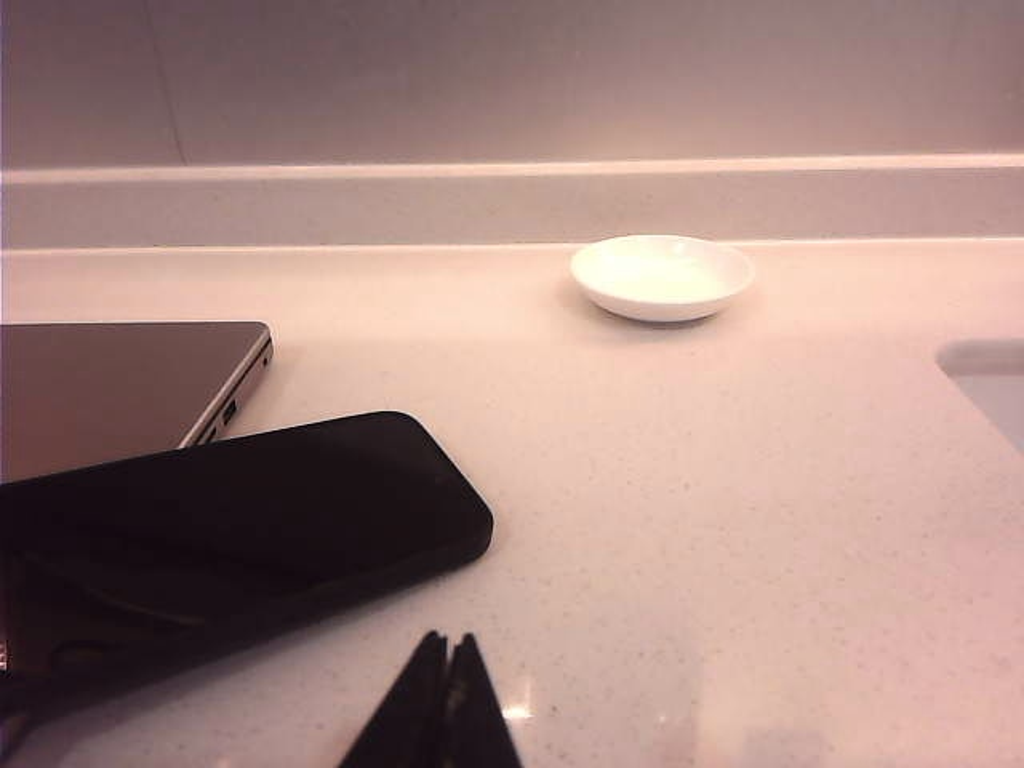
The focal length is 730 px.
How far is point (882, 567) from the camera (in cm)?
23.7
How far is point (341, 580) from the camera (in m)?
0.22
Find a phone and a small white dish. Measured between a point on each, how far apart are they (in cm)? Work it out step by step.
Phone: pixel (226, 519), depth ~ 22.9 cm
Small white dish: pixel (664, 277), depth ~ 43.5 cm
Gap across the image ~ 20.7 cm
Depth gap = 43.5 - 22.9 = 20.6 cm
Distance = sqrt(gap across the image**2 + depth gap**2) = sqrt(20.7**2 + 20.6**2) = 29.2 cm
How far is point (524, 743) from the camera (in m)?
0.19
